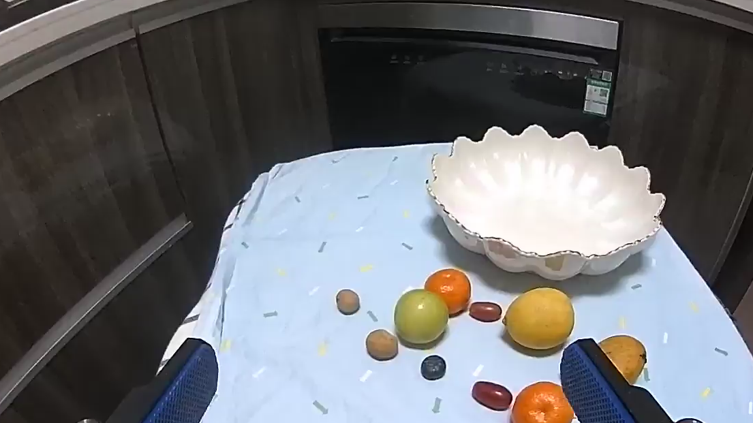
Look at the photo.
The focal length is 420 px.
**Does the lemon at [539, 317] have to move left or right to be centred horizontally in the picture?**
Left

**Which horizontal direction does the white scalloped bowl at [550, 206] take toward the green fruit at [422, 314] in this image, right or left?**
Left

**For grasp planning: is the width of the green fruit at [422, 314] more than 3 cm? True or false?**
True

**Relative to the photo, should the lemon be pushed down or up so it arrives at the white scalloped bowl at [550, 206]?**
Up

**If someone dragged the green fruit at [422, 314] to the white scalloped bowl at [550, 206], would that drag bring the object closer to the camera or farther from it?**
Farther

